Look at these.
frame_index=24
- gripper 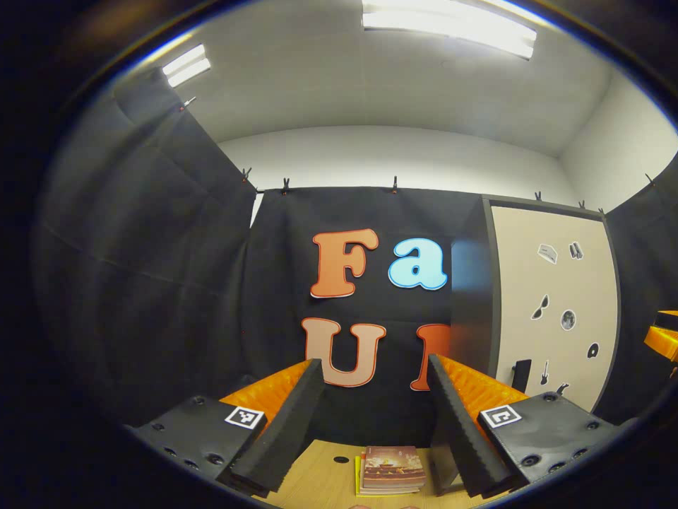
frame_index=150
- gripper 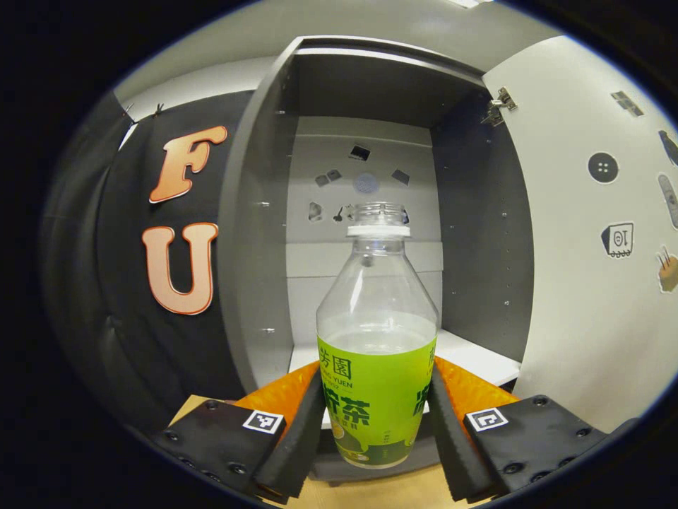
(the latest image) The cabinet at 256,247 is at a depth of 9.6in.
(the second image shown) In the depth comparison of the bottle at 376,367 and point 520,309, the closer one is the bottle at 376,367.
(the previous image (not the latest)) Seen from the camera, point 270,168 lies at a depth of 82.8in.
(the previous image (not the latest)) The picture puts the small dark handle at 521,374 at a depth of 10.7in.
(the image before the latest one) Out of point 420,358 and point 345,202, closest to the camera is point 420,358.
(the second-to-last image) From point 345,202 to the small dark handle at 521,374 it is 40.1in.
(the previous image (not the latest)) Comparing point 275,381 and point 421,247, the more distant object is point 421,247.
